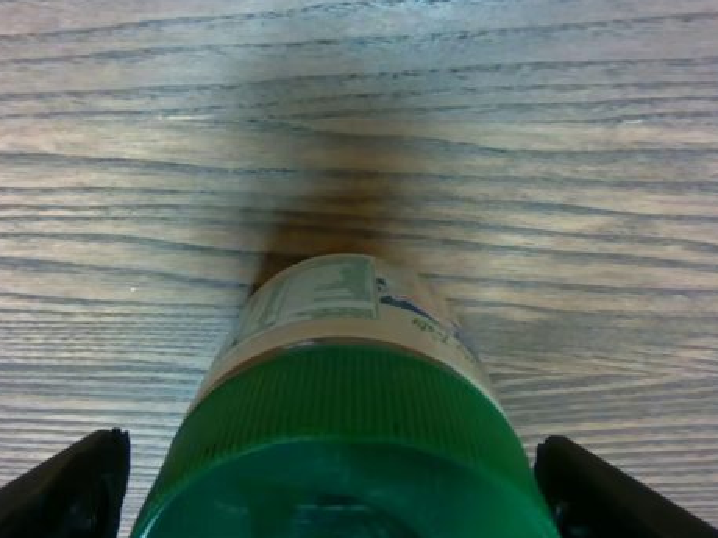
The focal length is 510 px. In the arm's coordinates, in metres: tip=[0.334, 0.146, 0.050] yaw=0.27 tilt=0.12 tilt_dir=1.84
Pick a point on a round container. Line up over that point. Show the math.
Round container: pixel (347, 454)
Where the gripper would land: (335, 333)
Error right in the image ≈ 0.002 m
Error up in the image ≈ 0.017 m (as if seen from straight overhead; perspective puts the point's pixel below the landing spot)
Image right, in the arm's axes = (cos(yaw), sin(yaw)) = (cos(0.27), sin(0.27)) = (0.964, 0.267)
Image up, in the arm's axes = (-sin(yaw), cos(yaw)) = (-0.267, 0.964)
Move = error right * image right + error up * image up = 0.002 * (0.964, 0.267) + 0.017 * (-0.267, 0.964) = (-0.003, 0.017) m
Goal = tip + move = (0.334, 0.146) + (-0.003, 0.017) = (0.331, 0.163) m
Length of the move = sqrt((-0.003)^2 + 0.017^2) = 0.017 m
Lined up already (within 0.02 m)? 0.017 < 0.02, so yes
